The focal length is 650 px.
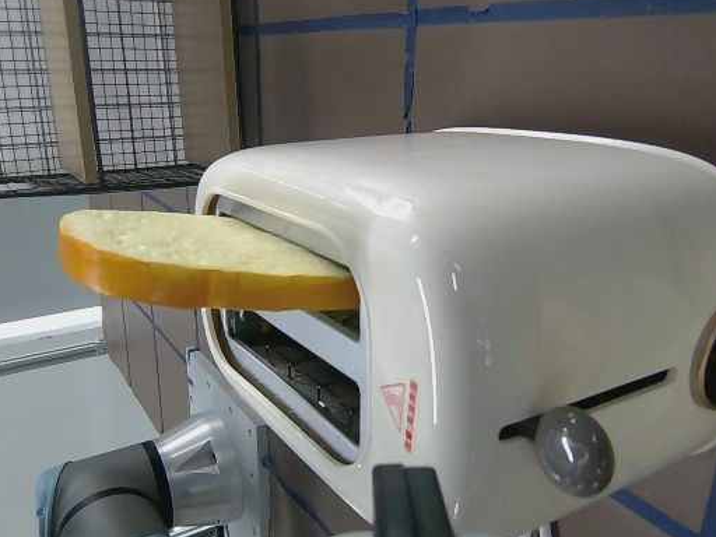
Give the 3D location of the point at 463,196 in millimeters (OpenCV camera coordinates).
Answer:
(33, -23, 202)

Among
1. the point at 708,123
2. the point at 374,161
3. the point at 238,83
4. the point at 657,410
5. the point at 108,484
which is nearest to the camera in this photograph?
the point at 657,410

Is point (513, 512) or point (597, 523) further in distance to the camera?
point (597, 523)

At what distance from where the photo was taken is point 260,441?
761 mm

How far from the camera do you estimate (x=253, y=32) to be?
619mm

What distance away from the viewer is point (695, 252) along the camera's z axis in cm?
22.3

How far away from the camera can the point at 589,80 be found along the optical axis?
312 mm

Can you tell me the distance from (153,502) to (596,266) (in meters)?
0.703

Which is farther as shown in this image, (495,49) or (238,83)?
(238,83)

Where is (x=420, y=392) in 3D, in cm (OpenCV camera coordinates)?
(1.8, 3.6, 18.8)

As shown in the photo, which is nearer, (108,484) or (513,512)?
(513,512)

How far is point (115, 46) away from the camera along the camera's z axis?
80.1cm

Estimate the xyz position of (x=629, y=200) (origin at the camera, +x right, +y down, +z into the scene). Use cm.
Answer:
(9.3, -2.3, 22.0)

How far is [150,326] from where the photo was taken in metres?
1.190

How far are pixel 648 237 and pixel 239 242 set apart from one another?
0.469 feet

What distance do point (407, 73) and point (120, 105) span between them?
510mm

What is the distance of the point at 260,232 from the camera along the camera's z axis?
0.867 ft

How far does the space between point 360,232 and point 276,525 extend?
2.221 feet

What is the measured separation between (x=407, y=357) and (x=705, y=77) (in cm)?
18.2

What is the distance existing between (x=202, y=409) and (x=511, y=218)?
811 millimetres

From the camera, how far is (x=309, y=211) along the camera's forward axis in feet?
0.763

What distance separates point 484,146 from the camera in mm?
293

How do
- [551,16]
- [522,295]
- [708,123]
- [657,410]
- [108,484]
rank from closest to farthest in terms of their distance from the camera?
[522,295], [657,410], [708,123], [551,16], [108,484]
